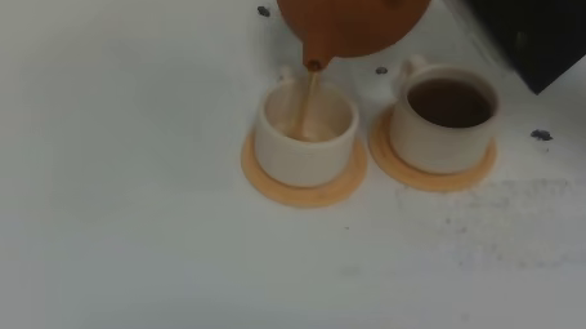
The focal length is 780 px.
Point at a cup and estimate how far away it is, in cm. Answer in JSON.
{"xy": [446, 120], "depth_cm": 45.5}
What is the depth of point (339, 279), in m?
0.411
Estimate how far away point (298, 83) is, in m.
0.445
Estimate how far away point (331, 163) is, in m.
0.425
